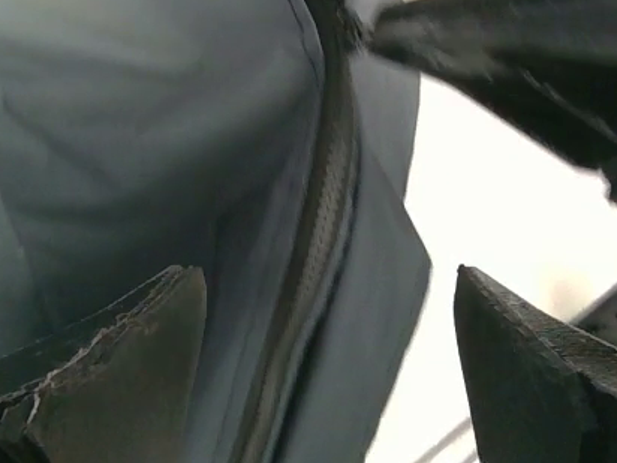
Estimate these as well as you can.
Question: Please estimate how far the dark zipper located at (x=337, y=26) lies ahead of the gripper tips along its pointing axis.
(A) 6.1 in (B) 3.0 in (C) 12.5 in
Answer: (B)

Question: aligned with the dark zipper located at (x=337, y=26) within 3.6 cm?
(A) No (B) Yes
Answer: (B)

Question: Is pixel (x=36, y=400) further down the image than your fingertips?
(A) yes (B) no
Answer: (A)

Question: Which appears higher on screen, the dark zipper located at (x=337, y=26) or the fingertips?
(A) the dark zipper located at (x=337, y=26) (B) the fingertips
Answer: (A)

